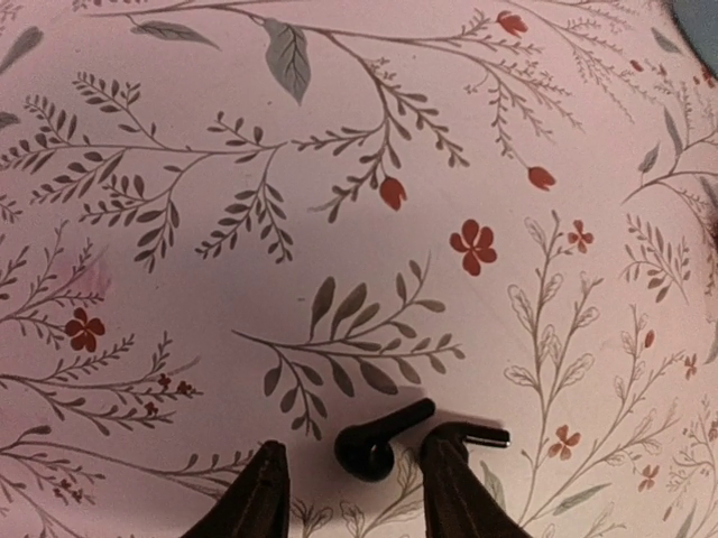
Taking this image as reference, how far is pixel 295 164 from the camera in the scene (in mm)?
114

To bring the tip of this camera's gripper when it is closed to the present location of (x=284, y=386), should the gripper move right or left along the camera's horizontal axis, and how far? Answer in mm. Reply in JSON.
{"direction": "left", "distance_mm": 21}

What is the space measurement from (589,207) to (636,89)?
0.279ft

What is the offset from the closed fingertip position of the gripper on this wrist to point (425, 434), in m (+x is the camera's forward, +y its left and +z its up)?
(0.015, -0.021, -0.001)

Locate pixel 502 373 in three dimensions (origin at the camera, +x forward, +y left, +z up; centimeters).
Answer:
(11.4, -4.7, -3.5)

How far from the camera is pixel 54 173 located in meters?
0.104

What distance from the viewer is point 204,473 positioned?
9.8cm

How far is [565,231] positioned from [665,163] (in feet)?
0.273

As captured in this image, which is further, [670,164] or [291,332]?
[670,164]

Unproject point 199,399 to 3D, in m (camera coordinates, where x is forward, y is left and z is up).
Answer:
(0.101, 0.046, -0.040)

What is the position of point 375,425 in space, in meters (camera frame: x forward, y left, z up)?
(0.106, -0.006, -0.048)

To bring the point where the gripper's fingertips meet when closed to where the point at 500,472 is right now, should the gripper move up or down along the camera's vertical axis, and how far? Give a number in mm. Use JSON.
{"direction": "down", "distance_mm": 18}

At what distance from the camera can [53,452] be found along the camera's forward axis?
3.58 inches

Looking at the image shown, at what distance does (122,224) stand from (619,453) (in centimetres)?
20.1

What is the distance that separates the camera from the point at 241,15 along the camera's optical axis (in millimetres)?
120

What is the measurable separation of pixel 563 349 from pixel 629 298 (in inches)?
1.57

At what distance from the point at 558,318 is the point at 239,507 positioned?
0.369 feet

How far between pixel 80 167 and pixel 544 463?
192 millimetres

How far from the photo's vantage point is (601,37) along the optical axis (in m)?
0.144

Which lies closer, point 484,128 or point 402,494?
point 402,494

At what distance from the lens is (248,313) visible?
0.107 m

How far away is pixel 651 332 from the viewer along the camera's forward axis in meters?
0.125

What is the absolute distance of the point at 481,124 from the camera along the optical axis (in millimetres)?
125

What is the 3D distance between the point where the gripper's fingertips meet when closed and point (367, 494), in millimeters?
22
